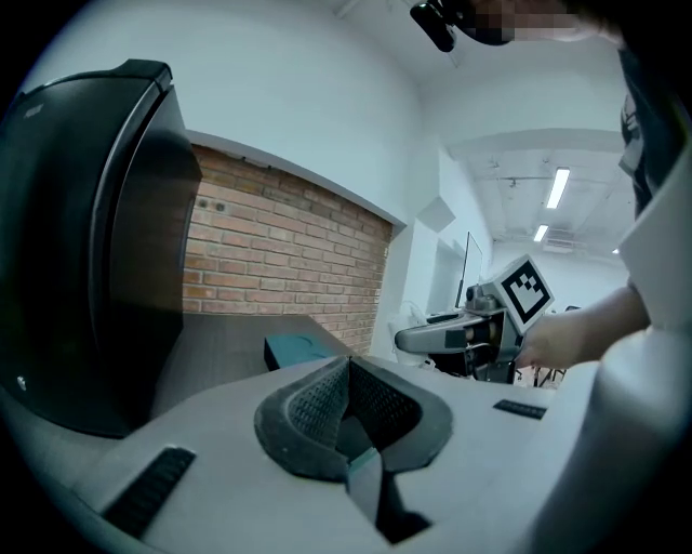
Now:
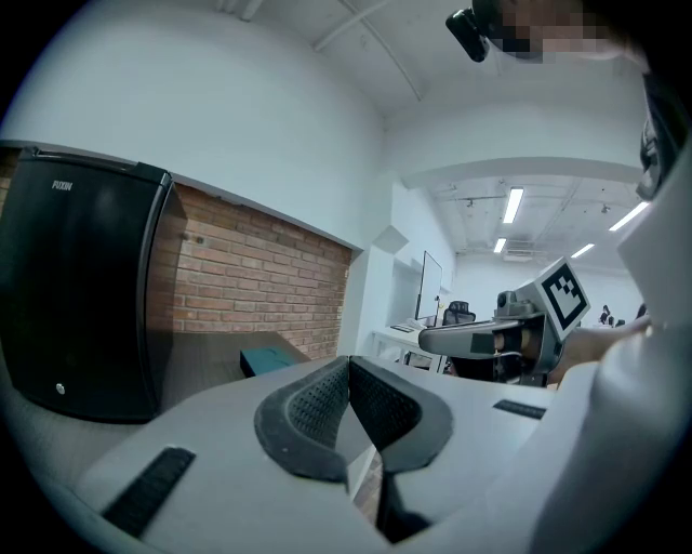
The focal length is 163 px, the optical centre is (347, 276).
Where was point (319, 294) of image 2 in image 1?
[356, 274]
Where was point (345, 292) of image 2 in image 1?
[384, 273]
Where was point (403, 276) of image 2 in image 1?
[445, 260]
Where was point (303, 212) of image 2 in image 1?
[341, 175]
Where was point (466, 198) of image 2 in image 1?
[509, 177]
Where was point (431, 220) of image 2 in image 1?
[472, 200]
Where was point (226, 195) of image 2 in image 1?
[250, 154]
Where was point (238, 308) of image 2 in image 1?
[265, 287]
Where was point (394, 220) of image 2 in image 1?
[442, 191]
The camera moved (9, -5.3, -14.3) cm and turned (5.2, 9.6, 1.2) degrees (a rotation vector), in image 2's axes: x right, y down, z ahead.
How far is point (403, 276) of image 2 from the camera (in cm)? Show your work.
In image 1: (445, 260)
Lens distortion: too large to triangulate
Estimated depth: about 209.8 cm
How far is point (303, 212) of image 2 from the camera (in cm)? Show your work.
In image 1: (341, 175)
Lens distortion: too large to triangulate
Estimated depth: about 88.5 cm
